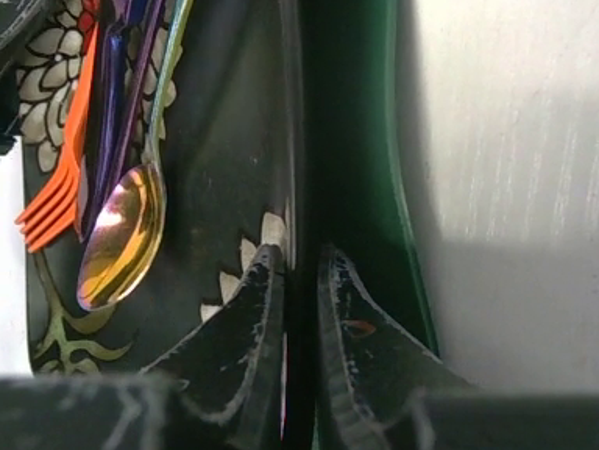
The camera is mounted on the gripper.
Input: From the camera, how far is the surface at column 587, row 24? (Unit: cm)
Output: Approx. 9.9 centimetres.
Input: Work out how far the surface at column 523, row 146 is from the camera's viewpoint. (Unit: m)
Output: Approx. 0.112 metres.
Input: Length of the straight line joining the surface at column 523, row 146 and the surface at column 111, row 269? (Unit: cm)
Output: Approx. 14.8 centimetres.
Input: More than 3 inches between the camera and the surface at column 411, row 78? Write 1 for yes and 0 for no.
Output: 1
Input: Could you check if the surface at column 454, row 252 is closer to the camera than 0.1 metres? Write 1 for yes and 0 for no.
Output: 0
